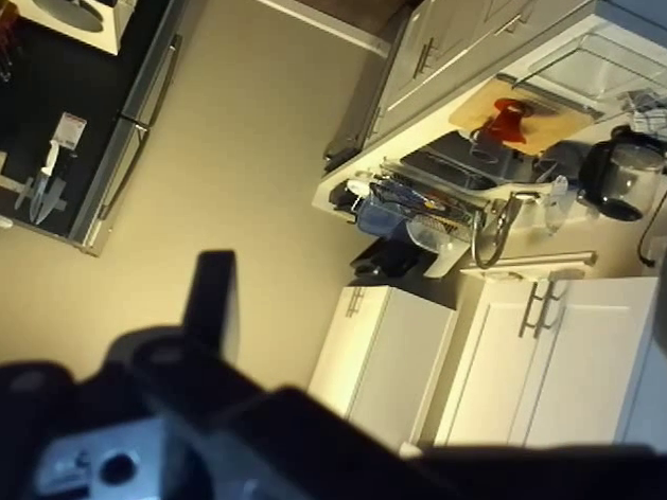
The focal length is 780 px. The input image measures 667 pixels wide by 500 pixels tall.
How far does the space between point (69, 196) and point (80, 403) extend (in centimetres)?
366.8

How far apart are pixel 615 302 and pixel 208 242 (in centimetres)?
279.6

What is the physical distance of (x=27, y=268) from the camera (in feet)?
14.142

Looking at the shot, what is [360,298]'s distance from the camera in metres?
4.569

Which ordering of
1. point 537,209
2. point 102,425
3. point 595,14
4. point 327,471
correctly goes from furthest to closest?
point 537,209
point 595,14
point 102,425
point 327,471

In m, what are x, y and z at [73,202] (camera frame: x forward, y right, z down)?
(3.569, -1.208, -0.220)

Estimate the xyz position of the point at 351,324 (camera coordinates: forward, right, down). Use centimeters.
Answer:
(456.8, 10.2, 43.3)

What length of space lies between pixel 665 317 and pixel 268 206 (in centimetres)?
452.4

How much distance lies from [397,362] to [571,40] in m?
2.549

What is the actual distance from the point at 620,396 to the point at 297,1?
11.108 feet

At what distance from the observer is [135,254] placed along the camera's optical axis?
4.459 meters

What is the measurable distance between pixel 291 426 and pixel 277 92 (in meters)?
4.712

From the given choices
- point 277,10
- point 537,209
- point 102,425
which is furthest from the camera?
point 277,10

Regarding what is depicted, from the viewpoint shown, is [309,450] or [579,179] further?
[579,179]

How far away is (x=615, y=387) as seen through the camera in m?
2.083

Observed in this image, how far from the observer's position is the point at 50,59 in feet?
11.574

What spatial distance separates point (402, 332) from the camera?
4249mm

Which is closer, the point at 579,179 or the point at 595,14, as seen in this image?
the point at 595,14

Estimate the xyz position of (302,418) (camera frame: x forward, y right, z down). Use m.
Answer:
(0.095, -0.004, 0.020)

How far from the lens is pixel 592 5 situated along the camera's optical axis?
6.056 ft

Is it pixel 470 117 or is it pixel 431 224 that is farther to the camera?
pixel 431 224

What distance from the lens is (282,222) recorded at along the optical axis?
4.676 m

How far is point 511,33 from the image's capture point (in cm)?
237.6
